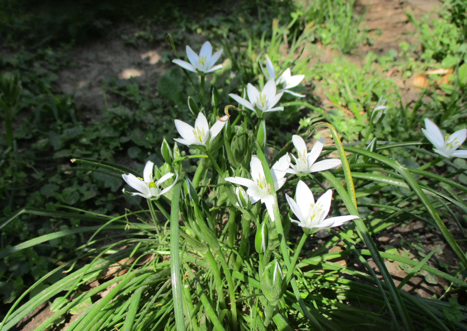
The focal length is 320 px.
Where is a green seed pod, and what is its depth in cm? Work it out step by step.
Location: (272, 282)
Edges: (272, 305), (273, 260)
Size in pixels = √((273 - 272)² + (305 - 260)²) = 45 px
Actual size ≈ 2.2 cm
Distance = focal length × actual size / size in pixels = 320 × 2.2 / 45 = 15.6 cm
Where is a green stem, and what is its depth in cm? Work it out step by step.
Location: (229, 288)
Edges: (219, 249), (236, 329)
Size in pixels = √((236 - 219)² + (329 - 249)²) = 82 px
Actual size ≈ 5.1 cm
Distance = focal length × actual size / size in pixels = 320 × 5.1 / 82 = 19.9 cm
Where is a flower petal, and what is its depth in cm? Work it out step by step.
Location: (304, 197)
Edges: (300, 180), (306, 215)
Size in pixels = √((306 - 300)² + (215 - 180)²) = 36 px
Actual size ≈ 1.8 cm
Distance = focal length × actual size / size in pixels = 320 × 1.8 / 36 = 16.0 cm
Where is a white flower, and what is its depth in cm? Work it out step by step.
Location: (313, 209)
Edges: (285, 194), (342, 223)
Size in pixels = √((342 - 285)² + (223 - 194)²) = 64 px
Actual size ≈ 3.2 cm
Distance = focal length × actual size / size in pixels = 320 × 3.2 / 64 = 16.0 cm
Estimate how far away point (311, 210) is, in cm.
16.0
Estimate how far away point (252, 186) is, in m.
0.171
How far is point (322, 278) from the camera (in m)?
0.221
